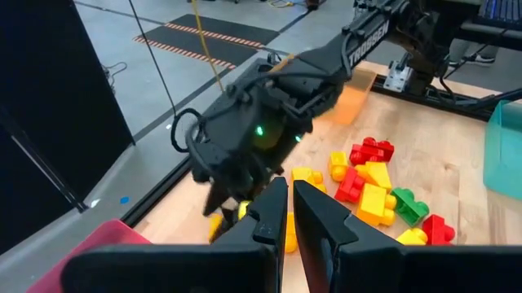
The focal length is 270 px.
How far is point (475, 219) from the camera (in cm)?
46.7
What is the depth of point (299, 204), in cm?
9.1
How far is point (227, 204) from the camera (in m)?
0.440
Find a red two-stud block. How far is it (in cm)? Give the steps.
Pixel: (383, 145)
Edges: (368, 137), (391, 155)
Span in pixels = √((391 − 368)² + (155 − 137)²) = 29 px
True span ≈ 6.1 cm
Distance = focal length × true span ÷ span in pixels = 270 × 6.1 ÷ 29 = 56.8 cm
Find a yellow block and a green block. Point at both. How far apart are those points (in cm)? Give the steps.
Yellow block: at (378, 203), depth ≈ 45.1 cm
Green block: at (412, 210), depth ≈ 44.4 cm
Difference across the image ≈ 5.7 cm
Depth difference = 45.1 − 44.4 = 0.7 cm
Distance = √(difference across the image² + depth difference²) = √(5.7² + 0.7²) = 5.7 cm
